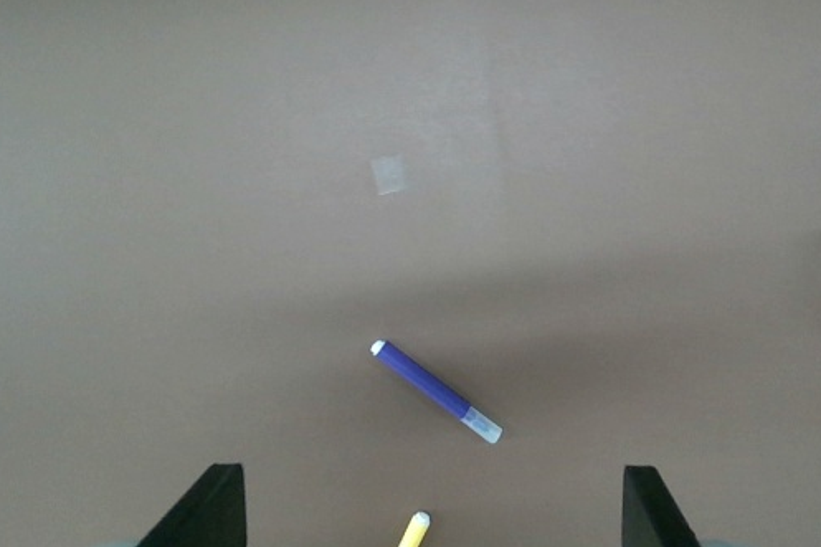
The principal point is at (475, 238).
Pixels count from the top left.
**what's the x/y/z offset of the small pale scrap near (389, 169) from the fingertips in centimeters? camera axes: x forward, y left, z up**
(36.7, 6.2, 12.0)

